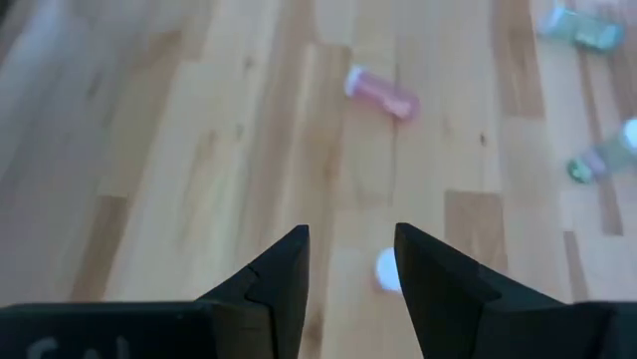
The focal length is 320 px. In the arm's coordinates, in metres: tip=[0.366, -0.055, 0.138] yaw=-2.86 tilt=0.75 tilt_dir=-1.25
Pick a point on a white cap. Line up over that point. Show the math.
White cap: at (388, 278)
Spot straight below the gripper: (344, 283)
Offset right in the picture: about 0.025 m
Offset up in the picture: about -0.004 m
Picture right, in the arm's axes = (cos(yaw), sin(yaw)) = (cos(-2.86), sin(-2.86)) = (-0.961, -0.278)
Picture up, in the arm's axes = (-sin(yaw), cos(yaw)) = (0.278, -0.961)
Move = offset right * picture right + offset up * picture up = 0.025 * (-0.961, -0.278) + (-0.004) * (0.278, -0.961) = (-0.025, -0.003) m
Target = tip + move = (0.366, -0.055) + (-0.025, -0.003) = (0.341, -0.058) m
Distance to move = sqrt((-0.025)^2 + (-0.003)^2) = 0.025 m
Already lined up (within 0.02 m)? 0.025 >= 0.02, so no
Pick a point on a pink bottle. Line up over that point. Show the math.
Pink bottle: at (368, 88)
Spot straight below the gripper: (344, 283)
Offset right in the picture: about 0.026 m
Offset up in the picture: about 0.163 m
Picture right, in the arm's axes = (cos(yaw), sin(yaw)) = (cos(-2.86), sin(-2.86)) = (-0.961, -0.278)
Picture up, in the arm's axes = (-sin(yaw), cos(yaw)) = (0.278, -0.961)
Move = offset right * picture right + offset up * picture up = 0.026 * (-0.961, -0.278) + 0.163 * (0.278, -0.961) = (0.020, -0.164) m
Target = tip + move = (0.366, -0.055) + (0.020, -0.164) = (0.386, -0.219) m
Distance to move = sqrt(0.020^2 + (-0.164)^2) = 0.165 m
Already lined up (within 0.02 m)? 0.165 >= 0.02, so no
